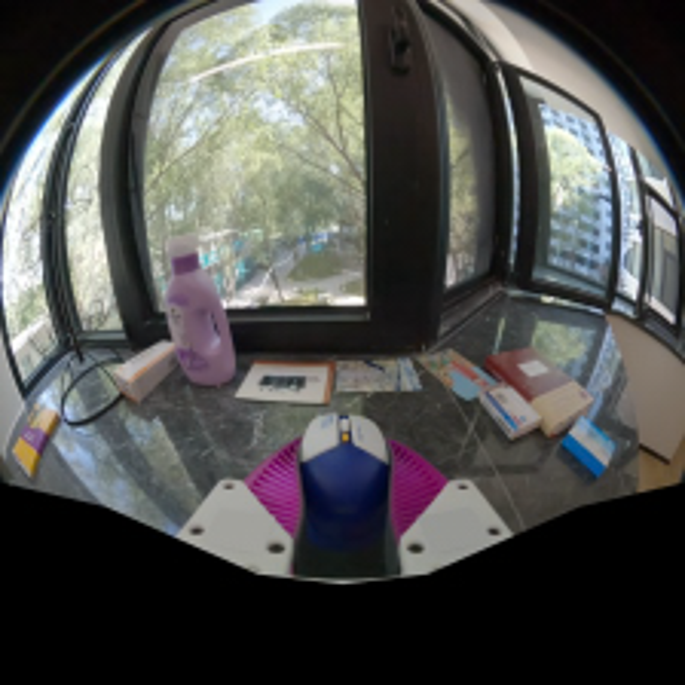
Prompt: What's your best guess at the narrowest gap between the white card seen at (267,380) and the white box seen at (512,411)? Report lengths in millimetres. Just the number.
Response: 251

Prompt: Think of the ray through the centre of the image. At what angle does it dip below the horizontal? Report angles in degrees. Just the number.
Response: 28

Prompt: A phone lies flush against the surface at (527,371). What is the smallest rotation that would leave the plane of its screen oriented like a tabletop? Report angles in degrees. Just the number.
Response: 1

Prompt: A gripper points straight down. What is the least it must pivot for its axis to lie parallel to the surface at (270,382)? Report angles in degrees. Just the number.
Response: 89

